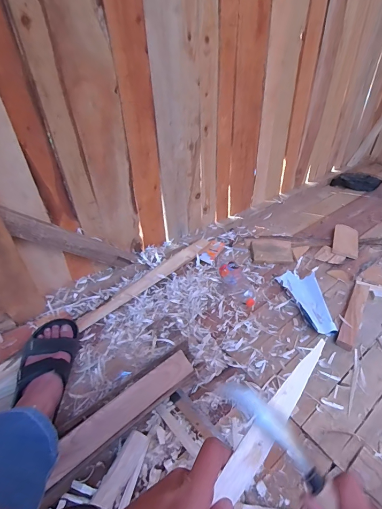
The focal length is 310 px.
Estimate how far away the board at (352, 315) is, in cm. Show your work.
Edge pixels: (362, 282), (343, 348)
True size ≈ 21.5 cm
Apparent size = sqrt((362 - 343)^2 + (348 - 282)^2) = 69 px
Depth = focal length * true size / apparent size = 310 * 21.5 / 69 = 96.6 cm
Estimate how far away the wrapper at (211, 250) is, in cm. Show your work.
Edge pixels: (221, 241), (202, 261)
True size ≈ 10.0 cm
Apparent size = sqrt((221 - 202)^2 + (261 - 241)^2) = 28 px
Depth = focal length * true size / apparent size = 310 * 10.0 / 28 = 110.7 cm
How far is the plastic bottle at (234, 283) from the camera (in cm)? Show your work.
Edge pixels: (224, 263), (251, 309)
True size ≈ 17.0 cm
Apparent size = sqrt((251 - 224)^2 + (309 - 263)^2) = 53 px
Depth = focal length * true size / apparent size = 310 * 17.0 / 53 = 99.4 cm
